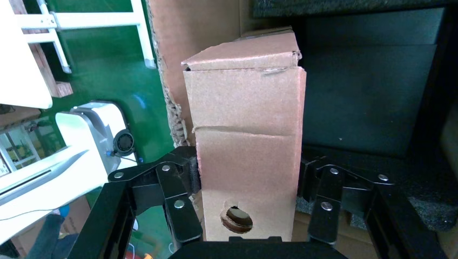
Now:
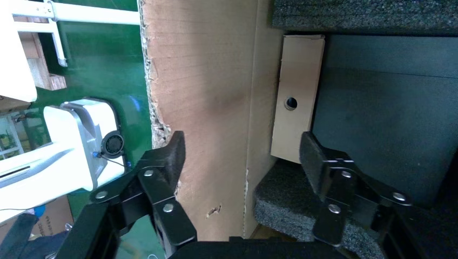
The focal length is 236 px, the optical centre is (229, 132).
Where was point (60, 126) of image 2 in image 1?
[73, 130]
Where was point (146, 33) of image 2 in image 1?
[156, 37]
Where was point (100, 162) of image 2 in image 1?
[114, 160]
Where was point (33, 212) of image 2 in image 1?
[58, 213]
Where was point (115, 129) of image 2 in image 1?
[124, 127]
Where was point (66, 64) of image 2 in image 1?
[70, 70]
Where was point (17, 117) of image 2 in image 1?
[30, 127]
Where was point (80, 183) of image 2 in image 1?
[97, 182]
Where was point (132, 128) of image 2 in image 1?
[140, 125]
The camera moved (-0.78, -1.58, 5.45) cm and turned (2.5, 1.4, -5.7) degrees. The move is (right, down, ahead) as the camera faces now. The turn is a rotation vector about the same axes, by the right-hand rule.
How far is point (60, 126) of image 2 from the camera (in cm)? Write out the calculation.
In image 1: (73, 130)
Lens distortion: small
Corrected for the turn = (73, 130) rotated by (-2.5, -1.4, 5.7) degrees = (65, 124)
Shift in x = 65 - 60 = 5 px, too small to triangulate
Depth by eye ≈ 159.6 cm
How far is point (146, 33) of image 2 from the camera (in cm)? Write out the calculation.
In image 1: (156, 37)
Lens distortion: small
Corrected for the turn = (156, 37) rotated by (-2.5, -1.4, 5.7) degrees = (160, 41)
Shift in x = 160 - 146 = 14 px
Pixels from centre = 160 - 229 = -69 px
Depth = (focal length * move right - pixels from centre * move ahead) / shift = (236 * (-0.78) - (-69) * 5.45) / 14 = (-184.08 - (-376.05)) / 14 = 191.97 / 14 = 13.7 cm
